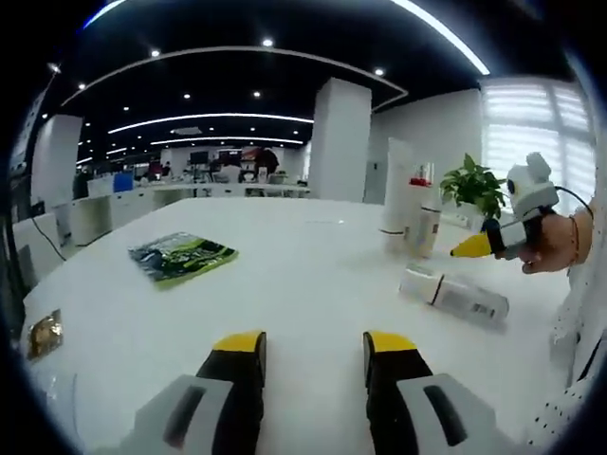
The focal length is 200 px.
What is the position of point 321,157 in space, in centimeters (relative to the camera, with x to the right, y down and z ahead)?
(13.4, -115.6, 266.6)

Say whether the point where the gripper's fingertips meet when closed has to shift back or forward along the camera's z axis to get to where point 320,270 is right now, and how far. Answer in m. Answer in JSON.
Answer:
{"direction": "forward", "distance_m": 0.100}

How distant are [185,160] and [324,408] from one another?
594.7 centimetres

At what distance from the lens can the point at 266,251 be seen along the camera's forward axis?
264 millimetres

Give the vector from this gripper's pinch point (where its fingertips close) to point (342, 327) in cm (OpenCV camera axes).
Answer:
(2.4, 1.3, 0.9)

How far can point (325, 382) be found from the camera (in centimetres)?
8.7

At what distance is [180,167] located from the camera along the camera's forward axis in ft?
14.35

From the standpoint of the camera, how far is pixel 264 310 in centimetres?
14.4

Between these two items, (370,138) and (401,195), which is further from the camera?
(370,138)

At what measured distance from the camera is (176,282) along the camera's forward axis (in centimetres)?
15.8

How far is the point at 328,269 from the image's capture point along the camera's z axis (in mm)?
229

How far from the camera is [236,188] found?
2.18m

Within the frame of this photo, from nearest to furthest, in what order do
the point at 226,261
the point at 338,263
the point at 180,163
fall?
the point at 226,261 → the point at 338,263 → the point at 180,163

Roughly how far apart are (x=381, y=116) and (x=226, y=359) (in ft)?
13.18

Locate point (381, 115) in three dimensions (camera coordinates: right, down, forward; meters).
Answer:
(1.282, -2.307, 3.036)

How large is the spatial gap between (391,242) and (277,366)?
0.28 m

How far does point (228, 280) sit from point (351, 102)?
3.08 m

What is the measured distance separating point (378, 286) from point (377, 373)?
136mm

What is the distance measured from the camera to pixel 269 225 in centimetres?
41.2

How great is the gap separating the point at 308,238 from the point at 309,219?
167mm

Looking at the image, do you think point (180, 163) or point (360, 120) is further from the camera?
point (180, 163)

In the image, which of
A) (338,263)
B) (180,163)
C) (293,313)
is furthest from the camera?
(180,163)

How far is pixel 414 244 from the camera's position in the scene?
31.8 centimetres

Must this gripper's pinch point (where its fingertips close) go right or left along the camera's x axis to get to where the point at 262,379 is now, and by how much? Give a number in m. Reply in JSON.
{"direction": "left", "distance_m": 0.021}

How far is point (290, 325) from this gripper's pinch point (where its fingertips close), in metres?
0.02

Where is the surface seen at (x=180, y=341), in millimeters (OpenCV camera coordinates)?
(-83, 64, 94)

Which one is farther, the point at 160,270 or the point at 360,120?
the point at 360,120
